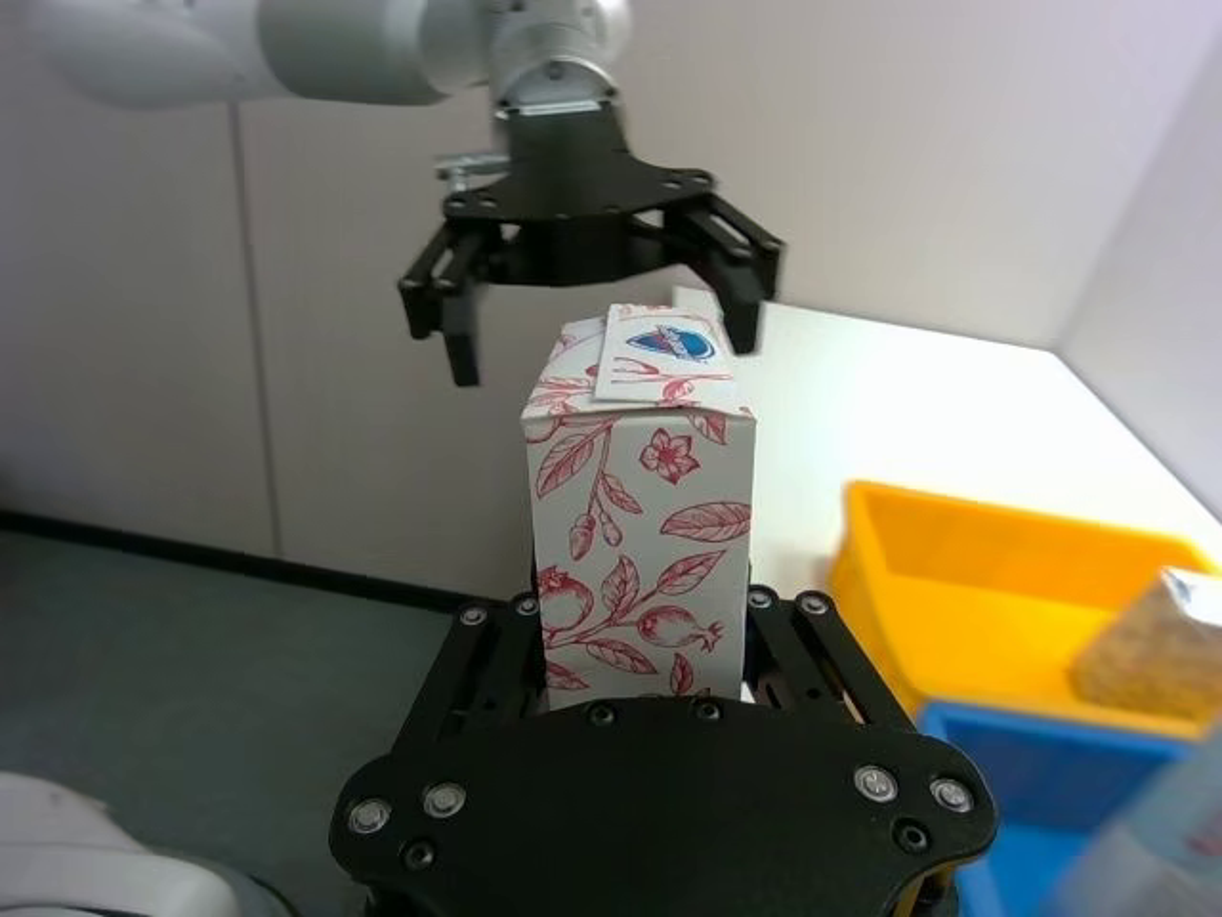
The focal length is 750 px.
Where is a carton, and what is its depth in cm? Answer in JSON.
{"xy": [638, 421], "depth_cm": 12.1}
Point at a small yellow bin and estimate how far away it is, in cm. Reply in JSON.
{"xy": [974, 602], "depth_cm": 48.8}
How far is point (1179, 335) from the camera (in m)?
0.696
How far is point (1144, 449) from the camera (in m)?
0.710
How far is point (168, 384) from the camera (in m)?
1.056
